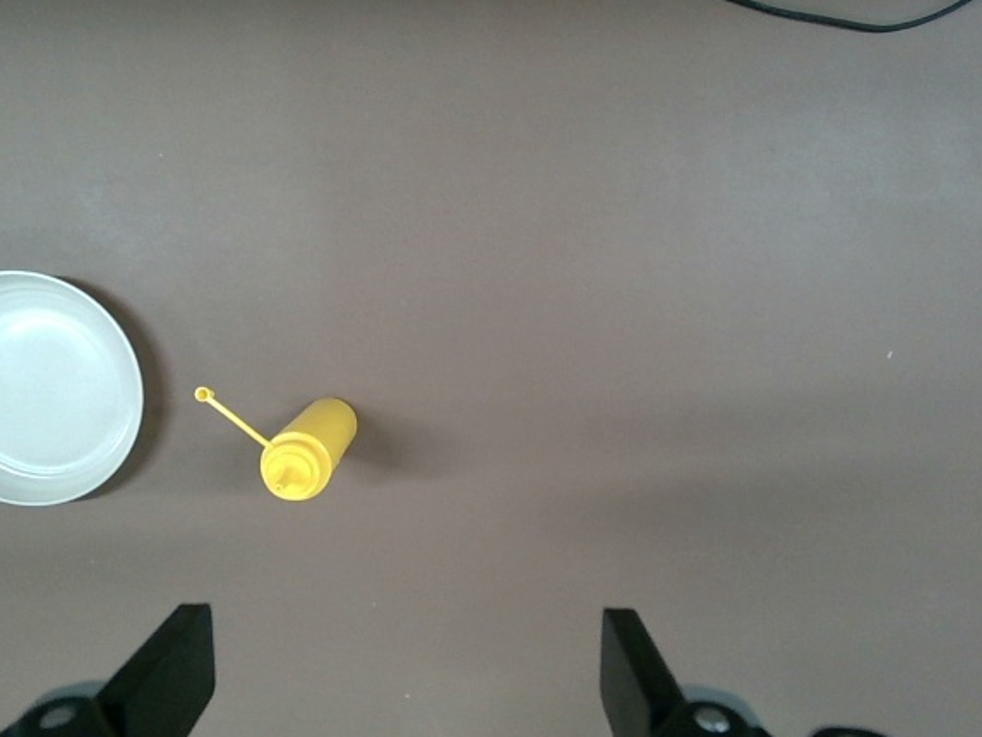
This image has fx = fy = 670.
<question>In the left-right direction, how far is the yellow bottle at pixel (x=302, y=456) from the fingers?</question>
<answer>Left 8.7 centimeters</answer>
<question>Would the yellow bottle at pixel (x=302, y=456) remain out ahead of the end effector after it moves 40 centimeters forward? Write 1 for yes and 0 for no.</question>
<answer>0</answer>
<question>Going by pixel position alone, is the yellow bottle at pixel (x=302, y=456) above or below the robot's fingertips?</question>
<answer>Above</answer>
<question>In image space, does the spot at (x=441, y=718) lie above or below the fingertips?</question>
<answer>Below</answer>
